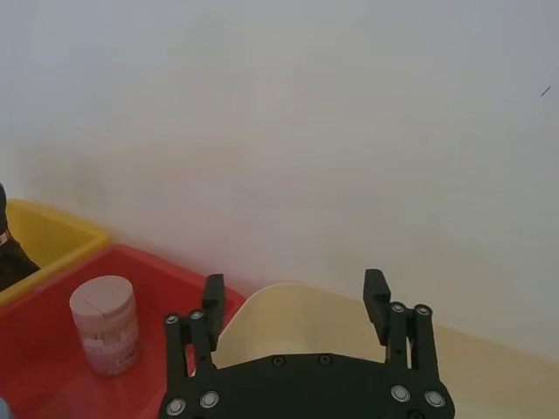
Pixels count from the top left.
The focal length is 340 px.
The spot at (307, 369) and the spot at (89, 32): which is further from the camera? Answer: Between the spot at (307, 369) and the spot at (89, 32), the greater distance from the camera belongs to the spot at (89, 32).
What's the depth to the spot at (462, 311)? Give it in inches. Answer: The camera is separated from the spot at (462, 311) by 11.4 inches.
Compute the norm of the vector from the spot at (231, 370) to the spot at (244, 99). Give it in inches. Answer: From the spot at (231, 370) to the spot at (244, 99) it is 8.8 inches.
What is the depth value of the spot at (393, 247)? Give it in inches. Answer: The distance from the camera to the spot at (393, 247) is 11.4 inches.
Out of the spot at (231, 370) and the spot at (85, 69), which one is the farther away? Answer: Out of the spot at (231, 370) and the spot at (85, 69), the one further from the camera is the spot at (85, 69).
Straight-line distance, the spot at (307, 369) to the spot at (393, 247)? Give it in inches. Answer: The estimated distance from the spot at (393, 247) to the spot at (307, 369) is 8.0 inches.
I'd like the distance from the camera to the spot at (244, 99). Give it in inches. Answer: The range from the camera to the spot at (244, 99) is 11.1 inches.
